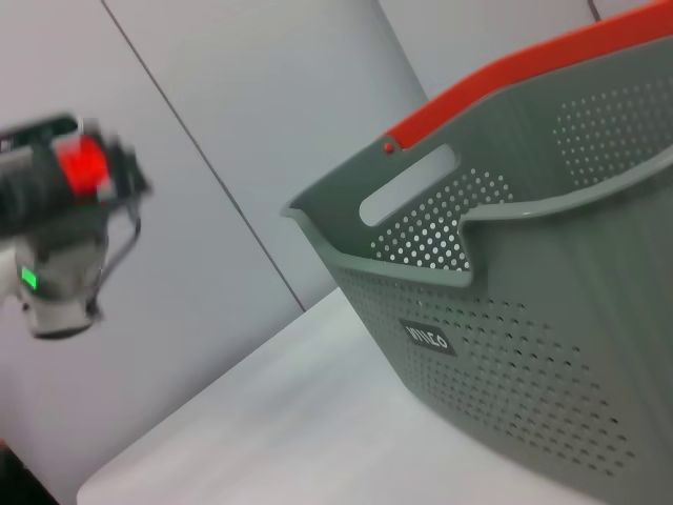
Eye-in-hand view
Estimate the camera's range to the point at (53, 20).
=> 76.3 centimeters
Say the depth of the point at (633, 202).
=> 21.6 centimeters
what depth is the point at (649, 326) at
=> 24.2 centimeters
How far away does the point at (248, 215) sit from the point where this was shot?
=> 88.3 centimeters
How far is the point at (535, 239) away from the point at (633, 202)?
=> 3.9 centimeters
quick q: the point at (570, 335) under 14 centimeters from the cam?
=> nope
